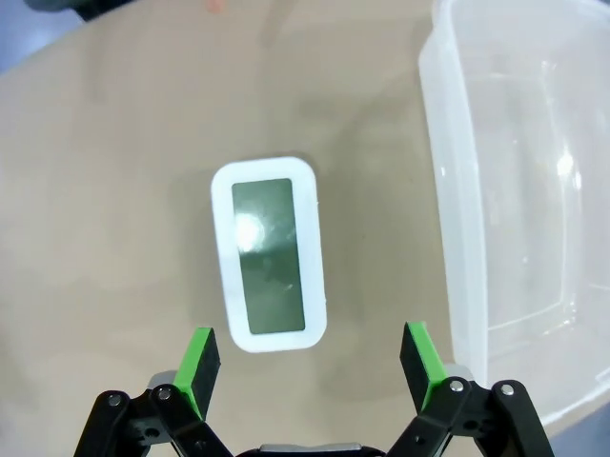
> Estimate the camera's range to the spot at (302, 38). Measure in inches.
Approximately 10.0 in.
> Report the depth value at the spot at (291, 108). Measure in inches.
Depth: 10.3 in.
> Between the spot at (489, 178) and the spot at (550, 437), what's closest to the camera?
It looks like the spot at (489, 178) is nearer.
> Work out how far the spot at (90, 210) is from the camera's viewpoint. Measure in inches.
That's 10.7 in.
